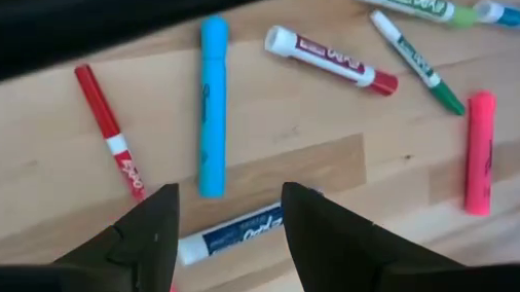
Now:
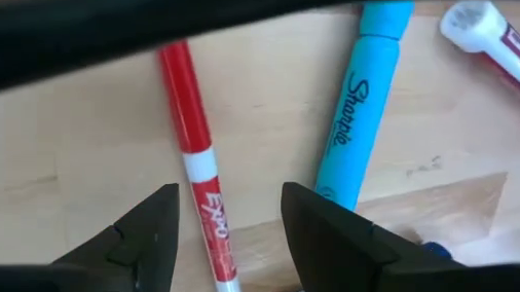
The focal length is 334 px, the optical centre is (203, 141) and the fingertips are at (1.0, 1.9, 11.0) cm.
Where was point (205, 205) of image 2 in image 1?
[122, 168]
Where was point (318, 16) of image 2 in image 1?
[170, 54]
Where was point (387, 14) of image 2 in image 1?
[213, 45]
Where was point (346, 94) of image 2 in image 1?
[201, 93]
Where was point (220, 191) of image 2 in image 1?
[131, 158]
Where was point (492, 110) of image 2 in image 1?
[328, 91]
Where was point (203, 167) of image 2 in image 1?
[118, 145]
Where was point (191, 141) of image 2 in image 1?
[105, 129]
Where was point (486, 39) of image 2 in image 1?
[287, 48]
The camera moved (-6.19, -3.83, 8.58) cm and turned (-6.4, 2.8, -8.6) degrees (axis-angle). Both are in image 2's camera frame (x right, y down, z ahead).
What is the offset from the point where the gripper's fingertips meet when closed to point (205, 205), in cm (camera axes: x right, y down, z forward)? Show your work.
In image 1: (122, 168)
Lens distortion: small
With the camera's turn undone = (122, 168) rotated by (6.4, -2.8, 8.6) degrees = (104, 117)
Parallax in x = 104 - 205 = -101 px
Pixels from centre = 104 - 203 = -99 px
Depth = (focal length * move right - pixels from centre * move ahead) / parallax = (334 * (-6.19) - (-99) * 8.58) / (-101) = (-2067.46 - (-849.42)) / (-101) = -1218.04 / (-101) = 12.1 cm
Right of the camera = (x - centre x) * depth / focal length = (205 - 203) * 12.1 / 334 = 0.1 cm
Down from the camera = (y - centre y) * depth / focal length = (205 - 141) * 12.1 / 334 = 2.3 cm
Offset = (right, down, depth) - fingertips = (0.1, 2.3, 12.1) - (1.0, 1.9, 11.0) = (-0.9, 0.4, 1.1) cm
Between the fingers? maybe
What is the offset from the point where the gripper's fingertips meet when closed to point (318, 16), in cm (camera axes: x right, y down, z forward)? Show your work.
In image 1: (170, 54)
Lens distortion: small
With the camera's turn undone = (170, 54) rotated by (6.4, -2.8, 8.6) degrees = (169, 7)
Parallax in x = 169 - 318 = -149 px
Pixels from centre = 169 - 203 = -34 px
Depth = (focal length * move right - pixels from centre * move ahead) / parallax = (334 * (-6.19) - (-34) * 8.58) / (-149) = (-2067.46 - (-291.72)) / (-149) = -1775.74 / (-149) = 11.9 cm
Right of the camera = (x - centre x) * depth / focal length = (318 - 203) * 11.9 / 334 = 4.1 cm
Down from the camera = (y - centre y) * depth / focal length = (16 - 141) * 11.9 / 334 = -4.5 cm
Offset = (right, down, depth) - fingertips = (4.1, -4.5, 11.9) - (1.0, 1.9, 11.0) = (3.1, -6.4, 0.9) cm
Between the fingers? no
